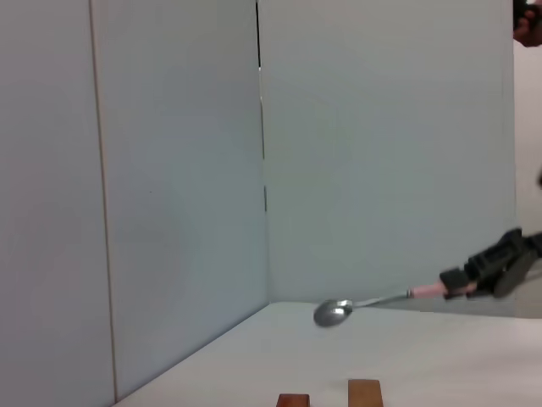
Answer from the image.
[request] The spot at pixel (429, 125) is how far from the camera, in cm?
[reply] 84.7 centimeters
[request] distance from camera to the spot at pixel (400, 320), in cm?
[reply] 79.7 centimeters
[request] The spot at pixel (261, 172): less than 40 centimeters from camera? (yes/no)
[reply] No
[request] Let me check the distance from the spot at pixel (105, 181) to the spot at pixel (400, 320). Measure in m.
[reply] 0.494 meters
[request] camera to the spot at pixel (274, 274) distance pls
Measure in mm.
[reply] 957 millimeters
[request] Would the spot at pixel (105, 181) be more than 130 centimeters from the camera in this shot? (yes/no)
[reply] No
